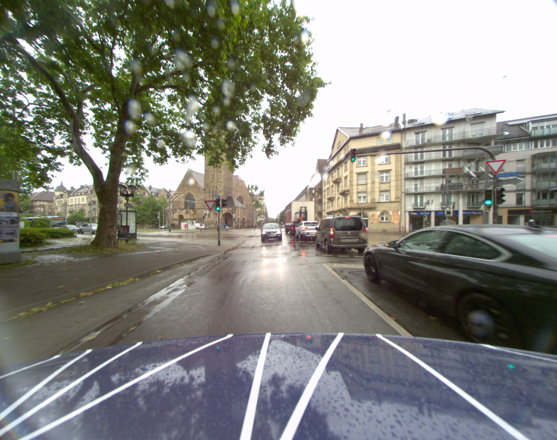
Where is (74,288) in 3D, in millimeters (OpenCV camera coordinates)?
(-4949, 1663, 4922)

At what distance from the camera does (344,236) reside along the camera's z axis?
962 centimetres

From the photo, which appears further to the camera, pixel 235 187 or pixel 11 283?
pixel 235 187

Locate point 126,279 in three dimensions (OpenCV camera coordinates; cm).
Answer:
(-430, 167, 582)

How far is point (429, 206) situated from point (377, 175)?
33.2ft

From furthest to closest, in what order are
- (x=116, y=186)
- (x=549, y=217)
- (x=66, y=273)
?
1. (x=549, y=217)
2. (x=116, y=186)
3. (x=66, y=273)

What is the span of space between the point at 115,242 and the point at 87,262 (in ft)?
10.1

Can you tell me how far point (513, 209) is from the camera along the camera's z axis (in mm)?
37500

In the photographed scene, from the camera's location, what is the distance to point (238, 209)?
67349 millimetres

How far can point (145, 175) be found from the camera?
63.2 ft

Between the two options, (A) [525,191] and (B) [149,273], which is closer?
(B) [149,273]

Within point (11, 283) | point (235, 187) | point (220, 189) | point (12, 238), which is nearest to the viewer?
point (11, 283)

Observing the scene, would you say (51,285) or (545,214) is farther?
(545,214)

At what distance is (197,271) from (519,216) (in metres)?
52.1

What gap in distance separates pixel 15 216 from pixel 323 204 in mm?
64233

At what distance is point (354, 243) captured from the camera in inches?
378

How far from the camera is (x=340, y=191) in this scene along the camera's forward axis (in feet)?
156

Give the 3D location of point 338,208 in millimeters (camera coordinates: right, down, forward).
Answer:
(13278, -2595, 48672)

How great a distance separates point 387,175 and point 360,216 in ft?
29.3

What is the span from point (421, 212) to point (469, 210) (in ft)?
23.0

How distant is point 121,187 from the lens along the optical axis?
41.0ft

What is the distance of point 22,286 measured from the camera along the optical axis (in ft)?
16.3

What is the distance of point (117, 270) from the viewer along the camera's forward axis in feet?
22.2
